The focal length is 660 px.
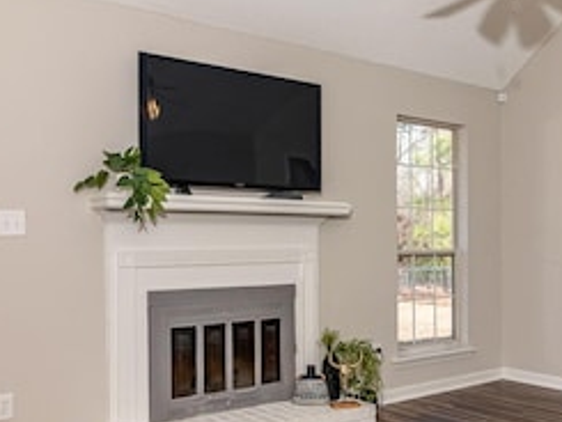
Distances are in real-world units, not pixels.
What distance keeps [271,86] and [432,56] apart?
1407 millimetres

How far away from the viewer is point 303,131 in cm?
430

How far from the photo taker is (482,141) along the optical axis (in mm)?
5322

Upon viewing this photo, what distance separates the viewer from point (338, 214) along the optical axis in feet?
14.1

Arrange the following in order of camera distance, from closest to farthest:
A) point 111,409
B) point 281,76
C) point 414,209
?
point 111,409 → point 281,76 → point 414,209

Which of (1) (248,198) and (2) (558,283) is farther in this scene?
(2) (558,283)

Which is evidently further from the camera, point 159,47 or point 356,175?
point 356,175

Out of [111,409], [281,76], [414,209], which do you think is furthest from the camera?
[414,209]

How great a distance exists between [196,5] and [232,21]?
27 cm

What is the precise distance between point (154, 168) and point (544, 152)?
10.2ft

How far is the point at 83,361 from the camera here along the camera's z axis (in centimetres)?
353

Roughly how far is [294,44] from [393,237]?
5.04 feet

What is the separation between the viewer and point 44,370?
3411 mm

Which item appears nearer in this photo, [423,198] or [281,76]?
[281,76]

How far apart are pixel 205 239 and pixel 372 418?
58.6 inches

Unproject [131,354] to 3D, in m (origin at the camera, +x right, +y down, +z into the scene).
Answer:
(-0.79, 0.78, 3.63)

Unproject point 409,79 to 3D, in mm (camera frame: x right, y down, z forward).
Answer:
(979, -978, 4934)

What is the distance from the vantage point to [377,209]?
15.6ft

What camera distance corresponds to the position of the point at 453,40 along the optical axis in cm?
480

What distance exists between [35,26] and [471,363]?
12.6 ft

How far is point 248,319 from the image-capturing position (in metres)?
4.05

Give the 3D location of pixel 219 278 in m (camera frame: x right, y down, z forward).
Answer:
(-0.35, 0.41, 3.94)

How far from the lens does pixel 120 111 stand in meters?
3.69
